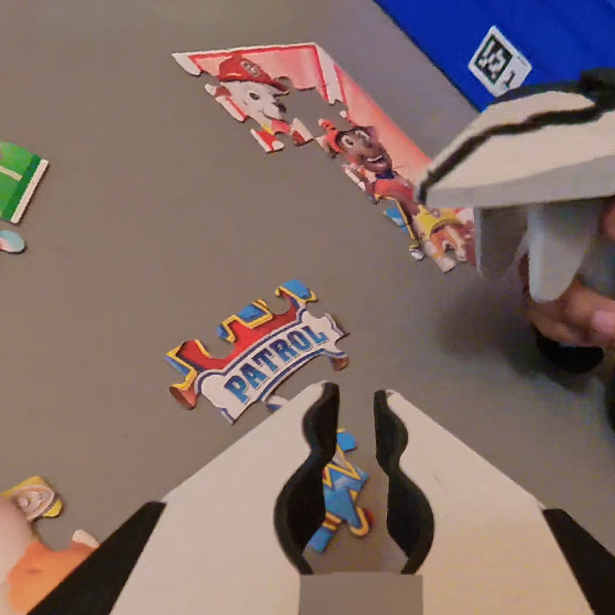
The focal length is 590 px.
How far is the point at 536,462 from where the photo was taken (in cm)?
25.6

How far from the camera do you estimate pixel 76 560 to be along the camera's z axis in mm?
153

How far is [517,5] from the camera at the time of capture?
437 mm

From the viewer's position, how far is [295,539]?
0.084 metres

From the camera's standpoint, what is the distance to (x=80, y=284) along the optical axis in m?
0.218

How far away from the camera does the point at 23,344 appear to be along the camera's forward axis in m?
0.193

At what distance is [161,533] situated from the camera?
0.284 feet
